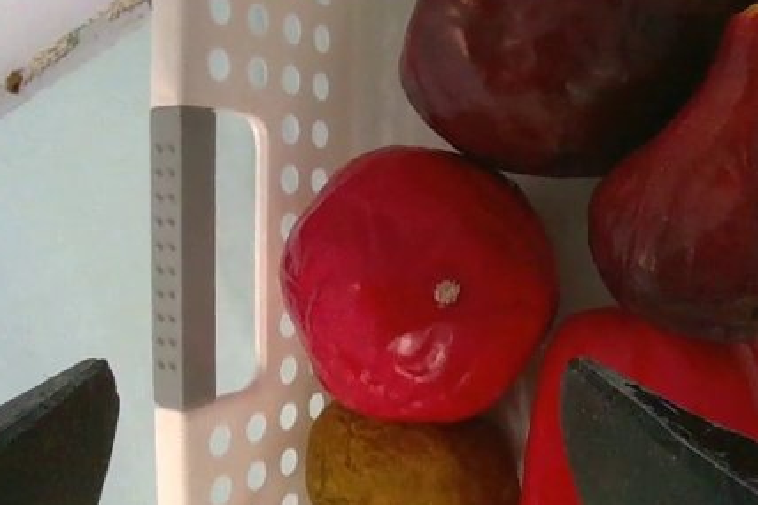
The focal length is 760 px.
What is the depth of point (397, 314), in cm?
17.9
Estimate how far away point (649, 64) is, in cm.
16.0
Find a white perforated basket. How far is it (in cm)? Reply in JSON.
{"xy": [278, 25], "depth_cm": 21.8}
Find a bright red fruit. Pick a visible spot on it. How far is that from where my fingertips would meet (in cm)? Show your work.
Where the fingertips would meet: at (336, 378), depth ~ 14.9 cm
Bright red fruit: at (418, 264), depth ~ 17.7 cm
Ahead = object depth - fingertip depth = 17.7 - 14.9 = 2.8 cm
Right of the fingertips ~ 1.9 cm
Down from the fingertips ~ -2.3 cm
Distance = sqrt(ahead**2 + right**2 + down**2) = sqrt(2.8**2 + 1.9**2 + (-2.3)**2) = 4.1 cm
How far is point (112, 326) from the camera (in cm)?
32.9
